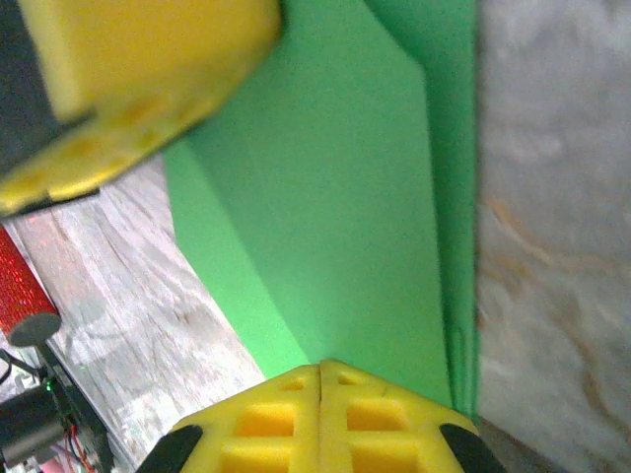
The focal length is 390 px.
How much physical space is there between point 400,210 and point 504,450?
4.6 centimetres

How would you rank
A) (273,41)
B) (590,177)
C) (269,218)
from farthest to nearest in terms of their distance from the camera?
(269,218), (273,41), (590,177)

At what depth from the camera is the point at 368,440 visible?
5.9 centimetres

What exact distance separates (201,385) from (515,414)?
12.4cm

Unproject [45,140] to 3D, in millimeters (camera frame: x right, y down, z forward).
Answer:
(-38, -13, 53)

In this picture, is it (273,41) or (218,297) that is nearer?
(273,41)

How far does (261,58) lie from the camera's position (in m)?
0.075

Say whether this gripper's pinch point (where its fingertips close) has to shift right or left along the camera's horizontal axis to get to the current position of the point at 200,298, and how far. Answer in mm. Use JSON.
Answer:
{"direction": "left", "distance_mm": 41}

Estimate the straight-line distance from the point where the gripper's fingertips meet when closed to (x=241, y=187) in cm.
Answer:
5.2

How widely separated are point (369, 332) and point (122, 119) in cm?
6.1

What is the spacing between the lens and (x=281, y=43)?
0.075m

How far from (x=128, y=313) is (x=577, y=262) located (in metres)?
0.197

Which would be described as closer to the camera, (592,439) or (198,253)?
(592,439)

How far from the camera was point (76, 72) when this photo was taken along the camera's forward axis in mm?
49

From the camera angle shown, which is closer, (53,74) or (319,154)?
(53,74)

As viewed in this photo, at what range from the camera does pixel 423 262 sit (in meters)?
0.068

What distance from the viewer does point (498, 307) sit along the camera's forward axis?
6.1 cm

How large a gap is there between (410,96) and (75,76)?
48 mm

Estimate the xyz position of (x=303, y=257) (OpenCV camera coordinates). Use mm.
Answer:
(-3, 5, 90)

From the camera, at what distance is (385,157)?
0.219 feet

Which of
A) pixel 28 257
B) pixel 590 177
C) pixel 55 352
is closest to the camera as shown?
pixel 590 177

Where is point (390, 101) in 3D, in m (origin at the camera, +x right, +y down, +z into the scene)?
(0.012, -0.022, 0.063)

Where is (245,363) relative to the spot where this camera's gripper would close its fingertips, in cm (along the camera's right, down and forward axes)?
(-2.4, 0.5, 3.0)

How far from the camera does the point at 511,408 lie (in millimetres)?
64

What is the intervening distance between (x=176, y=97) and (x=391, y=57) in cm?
3.7

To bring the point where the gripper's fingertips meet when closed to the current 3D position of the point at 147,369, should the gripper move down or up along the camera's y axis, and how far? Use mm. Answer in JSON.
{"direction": "down", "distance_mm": 33}

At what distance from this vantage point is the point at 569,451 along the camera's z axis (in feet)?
0.193
